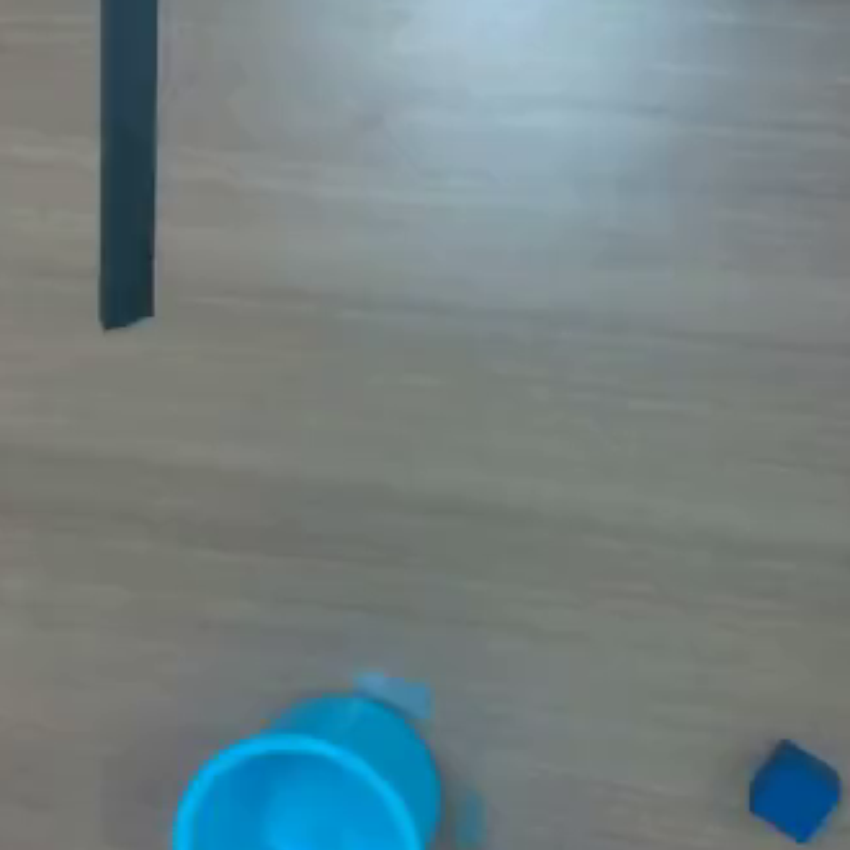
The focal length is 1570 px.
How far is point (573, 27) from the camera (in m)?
0.59
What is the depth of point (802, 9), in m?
0.57
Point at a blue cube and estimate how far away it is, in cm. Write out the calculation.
Location: (794, 786)
Edges: (772, 826), (815, 758)
Size in pixels = sqrt((815 - 772)^2 + (826 - 758)^2) = 80 px
True size: about 3.1 cm
Depth = focal length * true size / size in pixels = 1570 * 3.1 / 80 = 60.8 cm
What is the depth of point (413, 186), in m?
0.61
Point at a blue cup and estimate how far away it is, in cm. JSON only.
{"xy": [307, 825], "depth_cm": 67.3}
